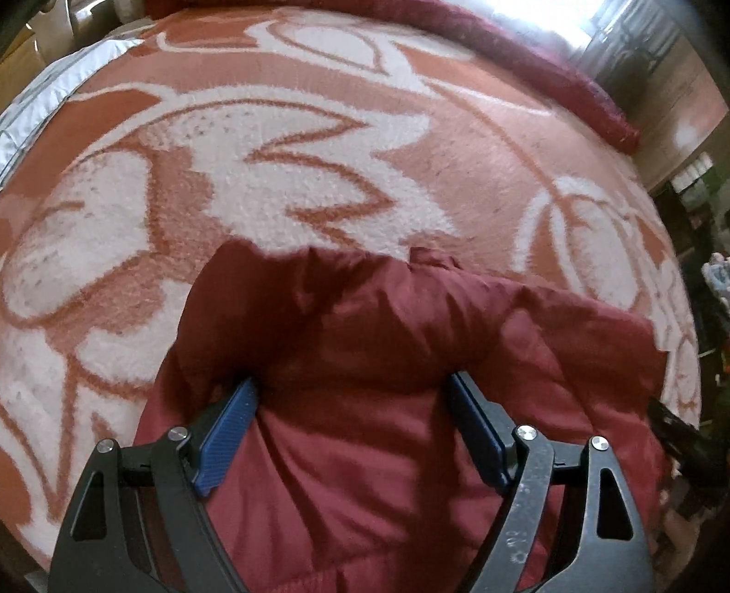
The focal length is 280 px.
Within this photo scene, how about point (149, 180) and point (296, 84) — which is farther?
point (296, 84)

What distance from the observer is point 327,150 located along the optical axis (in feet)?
0.748

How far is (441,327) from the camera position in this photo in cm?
10.7

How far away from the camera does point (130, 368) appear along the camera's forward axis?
129 mm

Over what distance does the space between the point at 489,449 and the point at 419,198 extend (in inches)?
8.09

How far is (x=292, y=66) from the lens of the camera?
0.910ft

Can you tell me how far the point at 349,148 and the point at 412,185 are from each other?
0.067m

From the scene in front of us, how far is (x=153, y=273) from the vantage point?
0.511 feet

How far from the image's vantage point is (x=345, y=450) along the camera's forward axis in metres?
0.102

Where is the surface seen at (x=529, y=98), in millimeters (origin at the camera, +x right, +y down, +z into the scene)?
(390, -460, 457)

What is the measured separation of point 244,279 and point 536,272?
25.8cm

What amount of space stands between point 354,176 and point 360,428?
0.193 m

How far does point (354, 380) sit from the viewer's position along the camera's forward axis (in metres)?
0.109

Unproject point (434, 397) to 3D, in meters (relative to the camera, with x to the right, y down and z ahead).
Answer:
(0.030, 0.043, 0.113)

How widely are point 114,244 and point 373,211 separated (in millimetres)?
210

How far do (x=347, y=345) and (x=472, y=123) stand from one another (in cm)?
35.9

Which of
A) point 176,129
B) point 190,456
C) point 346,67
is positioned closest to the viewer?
point 190,456

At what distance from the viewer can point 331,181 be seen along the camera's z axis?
0.710ft

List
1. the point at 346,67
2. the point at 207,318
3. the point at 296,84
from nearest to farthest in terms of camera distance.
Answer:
the point at 207,318 < the point at 296,84 < the point at 346,67

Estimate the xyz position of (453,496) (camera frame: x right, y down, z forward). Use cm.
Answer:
(3.7, 8.2, 9.1)

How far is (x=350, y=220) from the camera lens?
8.15 inches

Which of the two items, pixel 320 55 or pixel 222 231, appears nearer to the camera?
pixel 222 231

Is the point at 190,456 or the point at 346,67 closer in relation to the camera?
the point at 190,456
